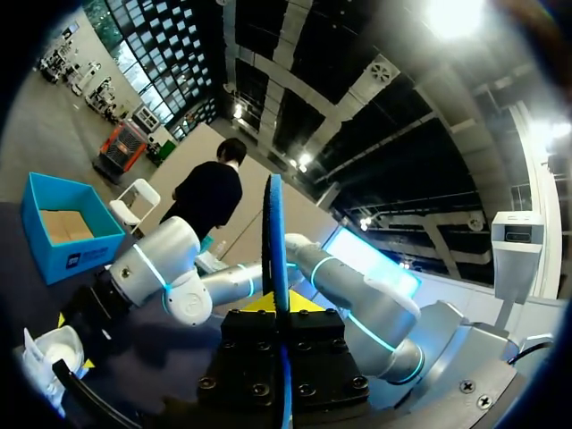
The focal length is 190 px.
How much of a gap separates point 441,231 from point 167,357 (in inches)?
331.60

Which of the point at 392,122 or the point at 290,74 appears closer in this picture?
the point at 392,122

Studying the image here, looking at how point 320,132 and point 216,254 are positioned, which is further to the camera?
point 320,132

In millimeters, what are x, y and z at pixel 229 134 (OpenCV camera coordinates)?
(-2817, -4321, 8702)

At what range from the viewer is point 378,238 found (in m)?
8.560

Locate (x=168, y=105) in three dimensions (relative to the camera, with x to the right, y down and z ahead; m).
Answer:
(-5.091, -4.971, 6.041)

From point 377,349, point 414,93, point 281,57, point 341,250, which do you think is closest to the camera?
point 377,349

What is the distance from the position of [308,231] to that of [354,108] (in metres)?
4.710

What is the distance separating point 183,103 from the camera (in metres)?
6.645

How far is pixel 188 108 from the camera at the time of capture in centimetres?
704.5

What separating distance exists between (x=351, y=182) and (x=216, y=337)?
7.648m

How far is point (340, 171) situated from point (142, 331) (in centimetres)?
772.6

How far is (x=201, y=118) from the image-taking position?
7735 mm

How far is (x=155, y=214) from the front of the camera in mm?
1954

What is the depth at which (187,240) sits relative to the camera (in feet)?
1.047

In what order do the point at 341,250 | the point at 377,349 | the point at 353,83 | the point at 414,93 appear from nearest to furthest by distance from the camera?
the point at 377,349, the point at 341,250, the point at 414,93, the point at 353,83

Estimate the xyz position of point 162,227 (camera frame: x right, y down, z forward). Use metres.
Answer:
(-0.237, 0.016, 0.312)

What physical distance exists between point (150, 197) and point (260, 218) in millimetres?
1321

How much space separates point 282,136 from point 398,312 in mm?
8380

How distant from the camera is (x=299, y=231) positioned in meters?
2.095

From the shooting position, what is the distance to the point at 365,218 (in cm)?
838.3

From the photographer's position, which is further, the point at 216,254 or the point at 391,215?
the point at 391,215

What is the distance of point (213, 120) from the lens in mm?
8424
